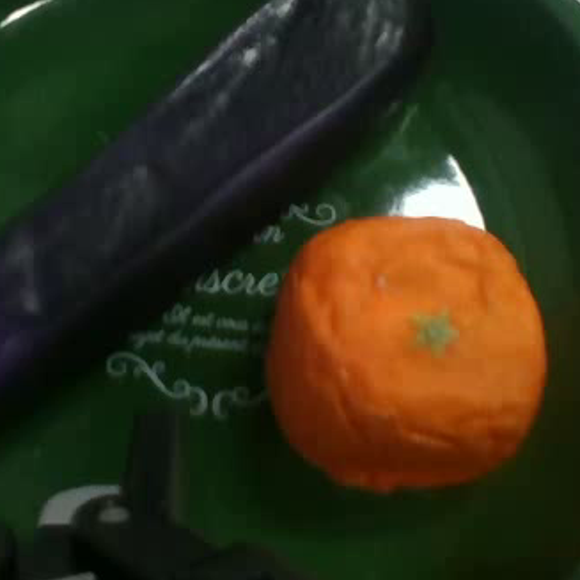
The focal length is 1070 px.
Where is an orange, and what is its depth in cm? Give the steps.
Location: (407, 355)
Edge pixels: (268, 353), (545, 353)
Apparent size = 545 − 268 = 277 px
Physical size ≈ 5.9 cm
Depth = focal length × physical size ÷ apparent size = 1070 × 5.9 ÷ 277 = 22.8 cm
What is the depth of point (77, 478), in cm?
25.5
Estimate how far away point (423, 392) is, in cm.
21.6
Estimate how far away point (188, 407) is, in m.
0.260
